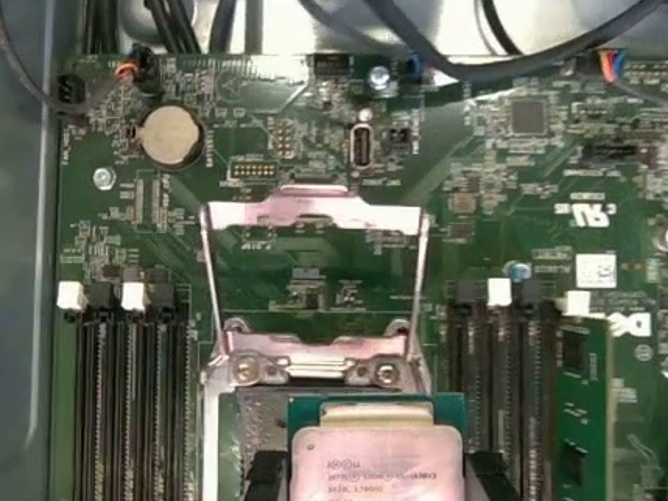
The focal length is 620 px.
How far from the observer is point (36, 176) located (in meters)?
0.205

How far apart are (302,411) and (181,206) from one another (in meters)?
0.091

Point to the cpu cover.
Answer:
(313,215)

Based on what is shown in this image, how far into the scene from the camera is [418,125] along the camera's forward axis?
0.696ft

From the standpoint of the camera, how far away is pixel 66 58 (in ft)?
0.711

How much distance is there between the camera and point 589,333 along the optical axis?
0.183 metres

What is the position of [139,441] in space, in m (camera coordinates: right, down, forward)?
(-0.065, 0.063, 0.207)

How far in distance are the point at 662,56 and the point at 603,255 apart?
0.241 ft

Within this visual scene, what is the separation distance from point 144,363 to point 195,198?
5.8cm

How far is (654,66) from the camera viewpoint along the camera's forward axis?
0.211m

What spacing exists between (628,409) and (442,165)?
4.06 inches

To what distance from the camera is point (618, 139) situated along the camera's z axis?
0.687 feet

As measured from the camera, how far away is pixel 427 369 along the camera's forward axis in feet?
0.682

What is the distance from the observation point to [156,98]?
0.214 meters

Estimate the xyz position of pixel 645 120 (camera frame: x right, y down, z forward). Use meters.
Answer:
(0.108, -0.045, 0.210)
